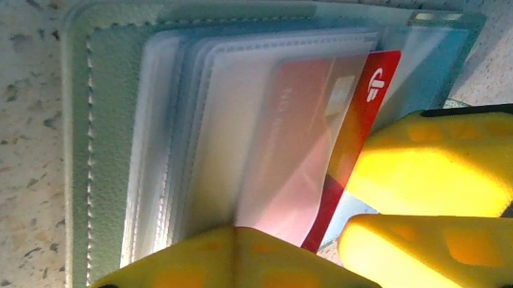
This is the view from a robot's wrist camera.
Please estimate the fingertips' distance from the red credit card located at [382, 63].
(1) 4.3 inches (2) 2.5 inches
=> 2
